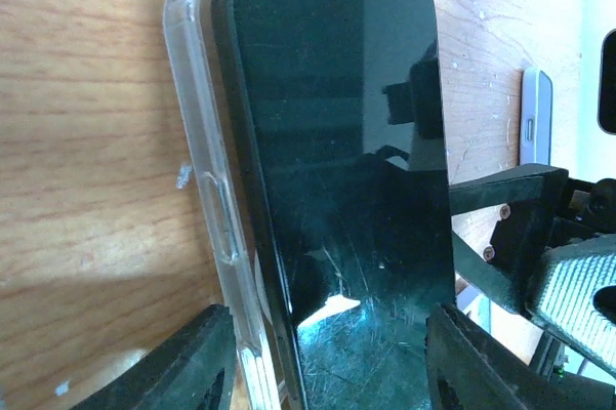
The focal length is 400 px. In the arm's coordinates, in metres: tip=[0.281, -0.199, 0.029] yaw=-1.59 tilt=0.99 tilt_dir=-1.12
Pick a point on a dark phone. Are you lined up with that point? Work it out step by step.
Dark phone: pixel (326, 43)
Going straight down, the gripper lands at: (321, 326)
Error right in the picture ≈ -0.001 m
Error up in the picture ≈ 0.067 m
Picture right, in the arm's axes = (cos(yaw), sin(yaw)) = (cos(-1.59), sin(-1.59)) = (-0.019, -1.000)
Picture up, in the arm's axes = (-sin(yaw), cos(yaw)) = (1.000, -0.019)
Move = error right * picture right + error up * picture up = -0.001 * (-0.019, -1.000) + 0.067 * (1.000, -0.019) = (0.067, 0.000) m
New position = tip + move = (0.281, -0.199) + (0.067, 0.000) = (0.348, -0.199) m
Distance to move = sqrt(0.067^2 + 0.000^2) = 0.067 m
Lined up (within 0.02 m)? 0.067 >= 0.02, so no
